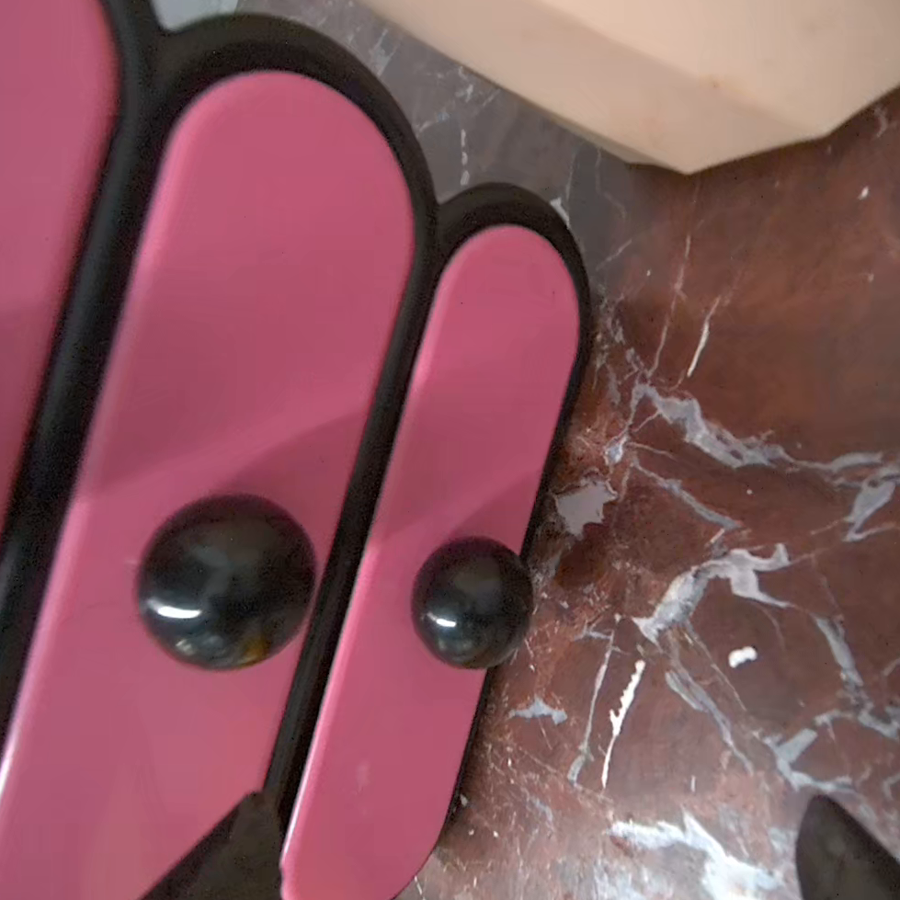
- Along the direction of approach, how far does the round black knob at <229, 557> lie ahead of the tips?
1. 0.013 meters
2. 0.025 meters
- 2
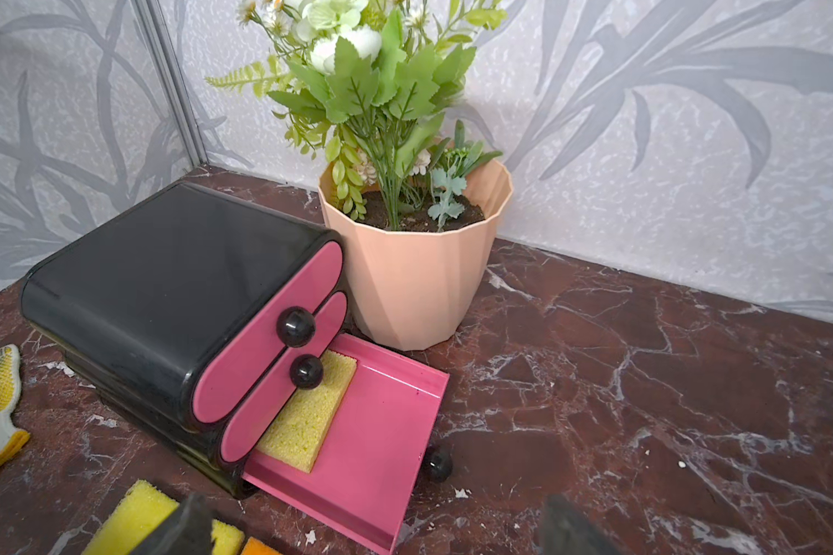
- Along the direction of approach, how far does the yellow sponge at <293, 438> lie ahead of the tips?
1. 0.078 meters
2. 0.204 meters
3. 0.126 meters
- 2
